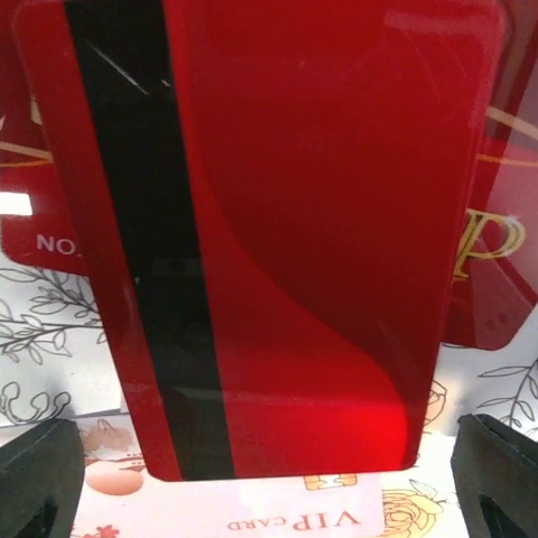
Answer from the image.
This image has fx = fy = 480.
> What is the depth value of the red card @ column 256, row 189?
Approx. 67 mm.
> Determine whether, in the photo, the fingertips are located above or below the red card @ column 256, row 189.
Below.
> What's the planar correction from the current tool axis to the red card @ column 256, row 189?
3 mm to the left, then 53 mm up.
